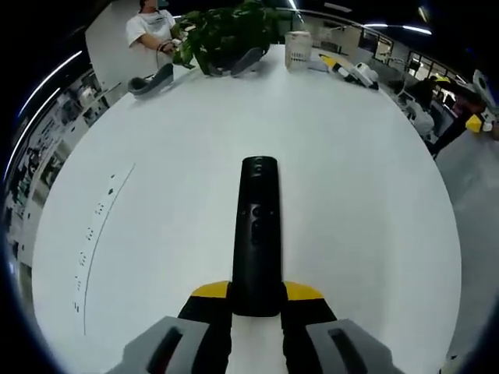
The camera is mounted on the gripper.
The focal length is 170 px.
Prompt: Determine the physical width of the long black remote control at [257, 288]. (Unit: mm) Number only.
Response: 34

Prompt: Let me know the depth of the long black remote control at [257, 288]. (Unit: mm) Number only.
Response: 100

